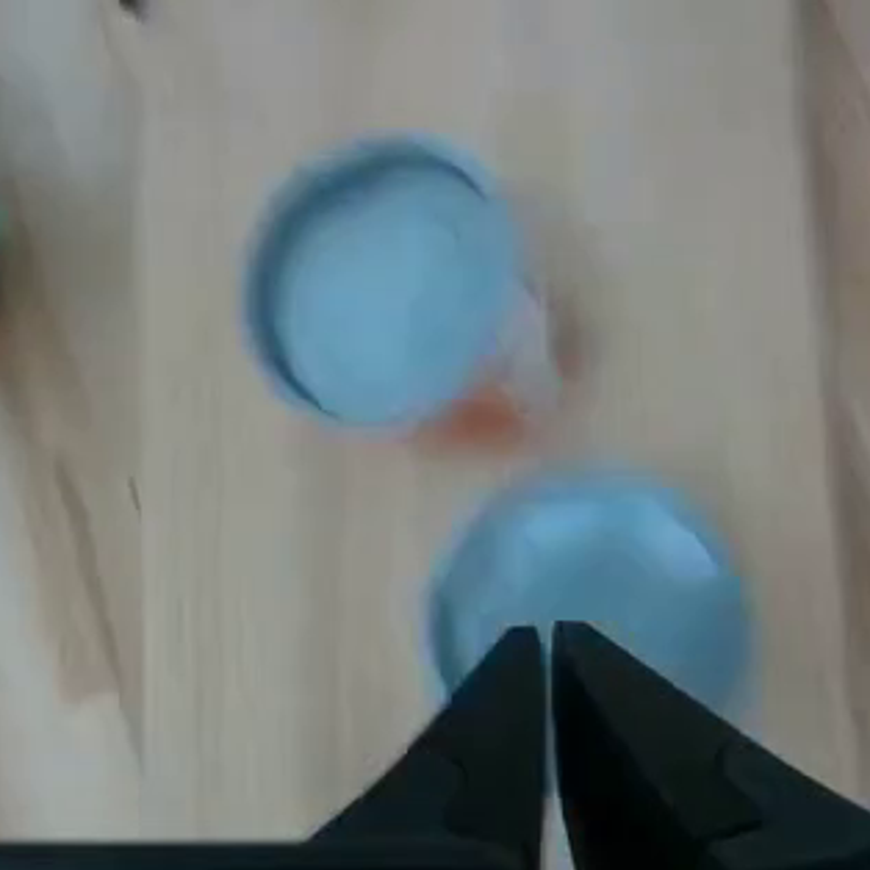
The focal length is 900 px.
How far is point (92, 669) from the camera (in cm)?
32.3
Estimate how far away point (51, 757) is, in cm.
32.5
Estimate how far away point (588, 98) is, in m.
0.238
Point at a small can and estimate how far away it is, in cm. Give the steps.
Position in the image: (392, 303)
Edge pixels: (401, 137), (401, 433)
Size in the image = 433 - 137 = 296 px
Real size: about 6.7 cm
Depth = focal length * real size / size in the image = 900 * 6.7 / 296 = 20.4 cm
